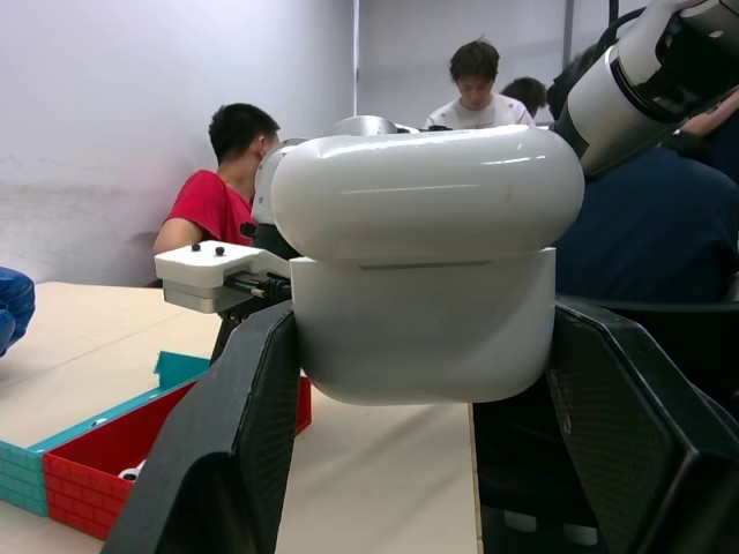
measured depth of the surface at 345,230: 8 centimetres.
the surface at 535,298 camera depth: 8 centimetres.
the case @ 427,266 camera distance: 8 centimetres.
